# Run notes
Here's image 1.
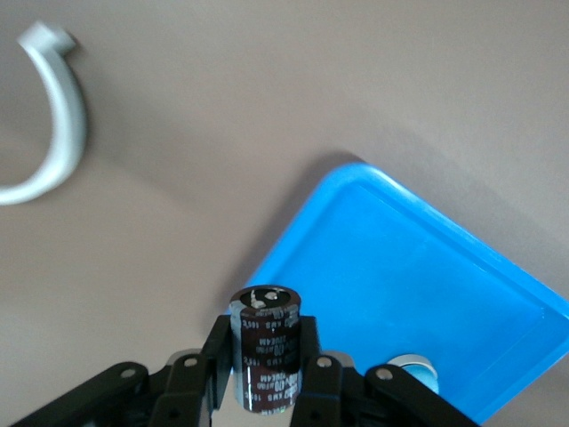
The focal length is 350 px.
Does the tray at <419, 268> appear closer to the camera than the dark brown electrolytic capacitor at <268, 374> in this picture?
nope
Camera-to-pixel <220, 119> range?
304 mm
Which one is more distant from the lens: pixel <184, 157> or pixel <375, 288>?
pixel <375, 288>
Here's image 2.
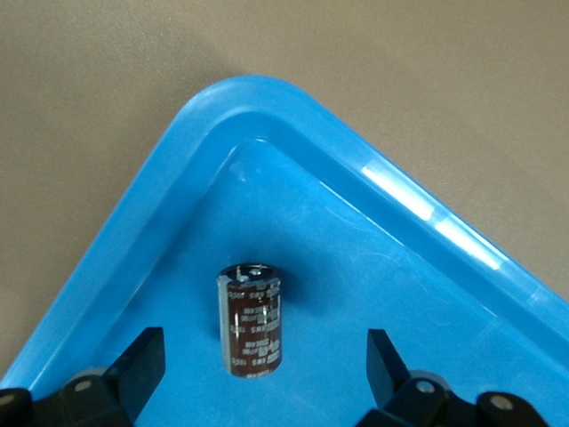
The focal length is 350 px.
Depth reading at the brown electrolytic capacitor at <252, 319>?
151 mm
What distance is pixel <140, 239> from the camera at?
141 mm
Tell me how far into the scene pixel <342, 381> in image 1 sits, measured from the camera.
110 mm
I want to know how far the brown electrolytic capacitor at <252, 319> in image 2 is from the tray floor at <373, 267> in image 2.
67 mm
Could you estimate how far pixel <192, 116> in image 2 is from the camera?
130 mm
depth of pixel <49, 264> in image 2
172 mm
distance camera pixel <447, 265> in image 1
354 mm
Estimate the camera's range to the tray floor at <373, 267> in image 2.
175 mm
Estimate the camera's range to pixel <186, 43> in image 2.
154 mm
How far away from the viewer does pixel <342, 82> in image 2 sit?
161 mm
